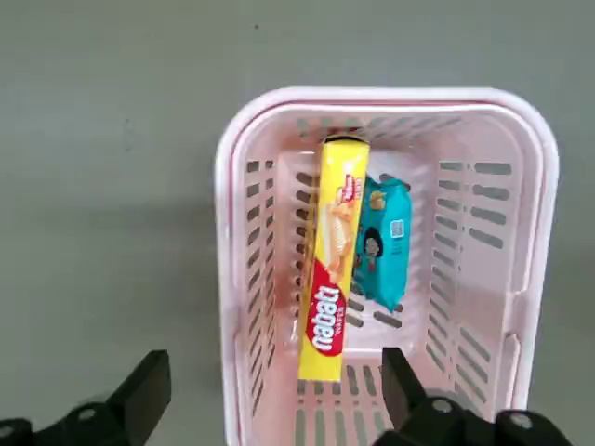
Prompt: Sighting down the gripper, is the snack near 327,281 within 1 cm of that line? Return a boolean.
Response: False

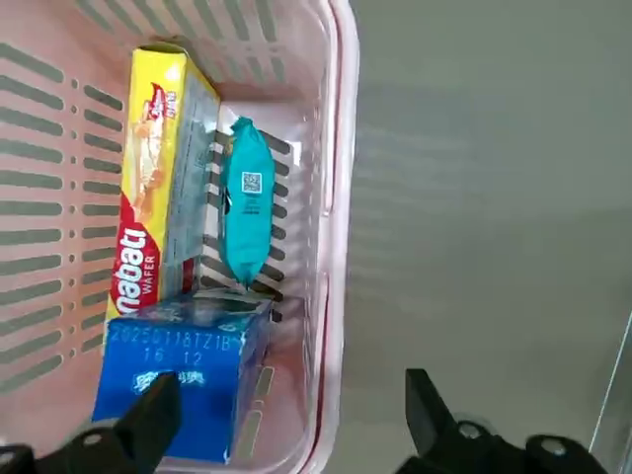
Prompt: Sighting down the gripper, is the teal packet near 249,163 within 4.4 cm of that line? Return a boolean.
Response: False

